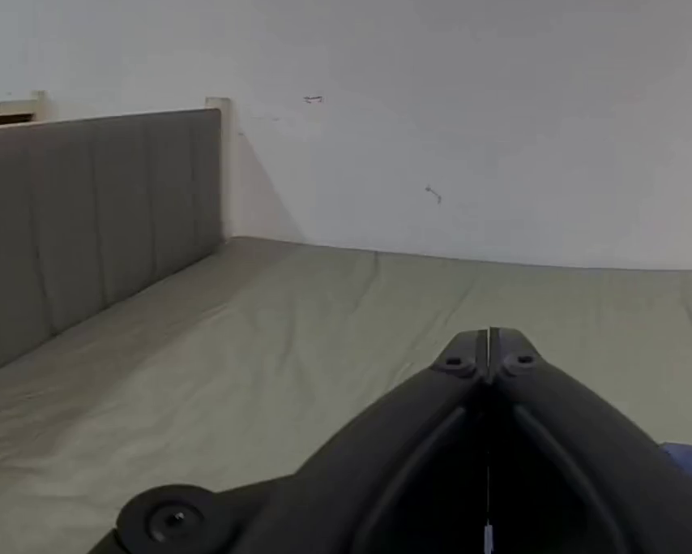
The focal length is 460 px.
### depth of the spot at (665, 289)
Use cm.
roughly 89.7 centimeters

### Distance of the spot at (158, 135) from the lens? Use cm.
roughly 96.2 centimeters

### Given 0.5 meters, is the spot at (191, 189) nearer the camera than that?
no

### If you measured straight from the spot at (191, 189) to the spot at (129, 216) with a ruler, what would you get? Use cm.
roughly 22.6 centimeters

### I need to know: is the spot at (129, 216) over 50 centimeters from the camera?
yes

